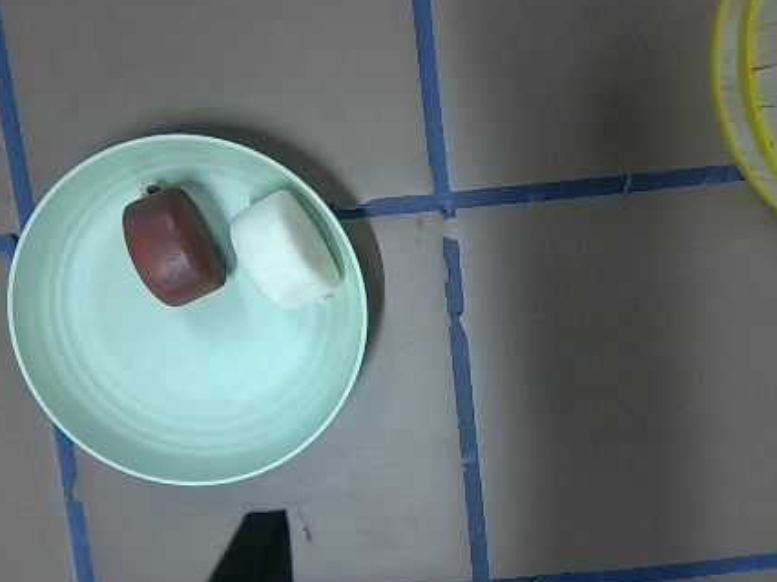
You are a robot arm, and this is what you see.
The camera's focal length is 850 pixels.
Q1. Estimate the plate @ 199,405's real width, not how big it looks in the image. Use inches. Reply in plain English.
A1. The width of the plate @ 199,405 is 7.8 inches.

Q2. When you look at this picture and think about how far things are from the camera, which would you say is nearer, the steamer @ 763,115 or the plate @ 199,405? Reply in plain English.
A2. For the steamer @ 763,115 versus the plate @ 199,405, closer to the camera is the steamer.

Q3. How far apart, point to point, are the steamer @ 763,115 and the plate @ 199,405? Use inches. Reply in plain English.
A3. The direct distance between the steamer @ 763,115 and the plate @ 199,405 works out to 13.8 inches.

